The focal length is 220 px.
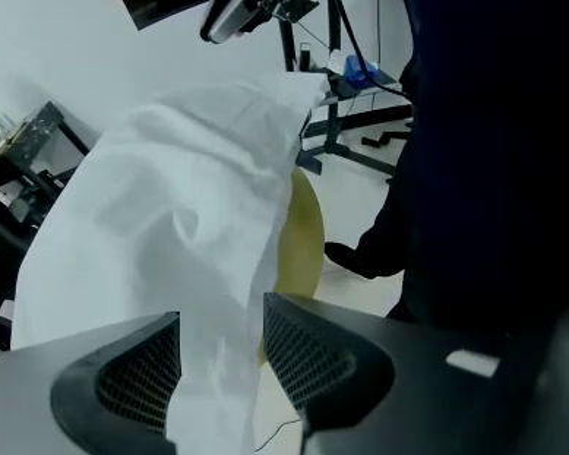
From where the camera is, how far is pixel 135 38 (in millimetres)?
645

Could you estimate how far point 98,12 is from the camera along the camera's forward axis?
0.465 meters

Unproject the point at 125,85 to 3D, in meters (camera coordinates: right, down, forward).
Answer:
(-0.821, -0.761, 0.819)

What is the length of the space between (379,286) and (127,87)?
63.65 inches

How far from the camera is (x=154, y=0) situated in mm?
335

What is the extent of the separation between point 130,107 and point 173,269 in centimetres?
131.6

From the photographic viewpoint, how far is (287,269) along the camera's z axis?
1.124ft

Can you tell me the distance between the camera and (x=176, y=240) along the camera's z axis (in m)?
0.164

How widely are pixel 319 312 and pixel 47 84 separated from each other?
1.610 metres

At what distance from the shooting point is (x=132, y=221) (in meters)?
0.155

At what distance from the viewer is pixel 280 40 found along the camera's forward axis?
88.2 cm

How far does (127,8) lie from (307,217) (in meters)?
0.732

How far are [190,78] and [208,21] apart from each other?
932 mm

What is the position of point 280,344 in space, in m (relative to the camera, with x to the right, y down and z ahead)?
(0.000, 0.052, 0.096)

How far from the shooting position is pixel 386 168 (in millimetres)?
1177

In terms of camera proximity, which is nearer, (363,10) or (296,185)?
(296,185)

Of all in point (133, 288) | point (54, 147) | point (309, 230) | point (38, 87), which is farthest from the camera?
point (54, 147)

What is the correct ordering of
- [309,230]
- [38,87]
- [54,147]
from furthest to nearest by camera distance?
[54,147], [38,87], [309,230]

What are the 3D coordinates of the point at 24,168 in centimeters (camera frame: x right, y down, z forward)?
(-123.8, -24.2, 56.9)

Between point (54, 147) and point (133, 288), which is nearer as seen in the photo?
point (133, 288)

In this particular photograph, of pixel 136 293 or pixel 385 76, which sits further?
pixel 385 76

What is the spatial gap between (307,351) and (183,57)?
1.246 meters

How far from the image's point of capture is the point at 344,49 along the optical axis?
96.6 cm
